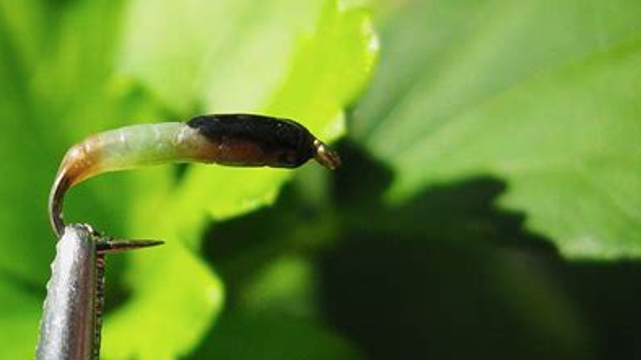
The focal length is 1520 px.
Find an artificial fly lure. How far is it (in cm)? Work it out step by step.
Position in the image: (186, 147)
Edge pixels: (59, 173), (319, 140)
Apparent size = √((319 − 59)² + (173 − 140)²) = 262 px
Real size ≈ 1.4 cm
Depth = focal length × real size / apparent size = 1520 × 1.4 / 262 = 8.1 cm
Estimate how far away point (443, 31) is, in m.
0.12
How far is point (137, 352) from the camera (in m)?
0.10
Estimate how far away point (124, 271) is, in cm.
10.4
